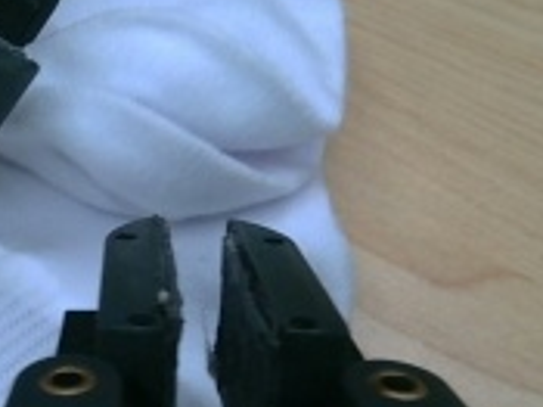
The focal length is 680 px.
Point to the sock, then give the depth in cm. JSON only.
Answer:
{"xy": [212, 82], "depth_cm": 11.6}

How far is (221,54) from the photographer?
0.393 ft

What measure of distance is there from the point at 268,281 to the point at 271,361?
11 mm

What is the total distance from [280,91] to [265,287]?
53 mm

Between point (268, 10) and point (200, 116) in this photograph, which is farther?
point (268, 10)

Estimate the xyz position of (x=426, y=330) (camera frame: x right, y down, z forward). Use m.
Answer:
(0.030, 0.026, 0.142)

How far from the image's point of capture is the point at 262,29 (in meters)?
0.14

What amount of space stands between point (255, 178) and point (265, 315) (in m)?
0.05

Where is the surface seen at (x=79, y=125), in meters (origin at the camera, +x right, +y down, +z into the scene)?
(-0.032, -0.013, 0.110)

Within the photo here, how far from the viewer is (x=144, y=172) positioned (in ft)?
0.37

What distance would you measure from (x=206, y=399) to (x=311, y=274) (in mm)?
33

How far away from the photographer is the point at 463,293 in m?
0.15

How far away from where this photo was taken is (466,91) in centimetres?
18.6

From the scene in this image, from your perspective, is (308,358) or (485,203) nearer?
(308,358)

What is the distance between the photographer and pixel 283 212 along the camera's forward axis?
0.14m

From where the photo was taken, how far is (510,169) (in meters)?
0.17

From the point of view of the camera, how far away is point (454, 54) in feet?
0.64

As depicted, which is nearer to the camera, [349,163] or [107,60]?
[107,60]
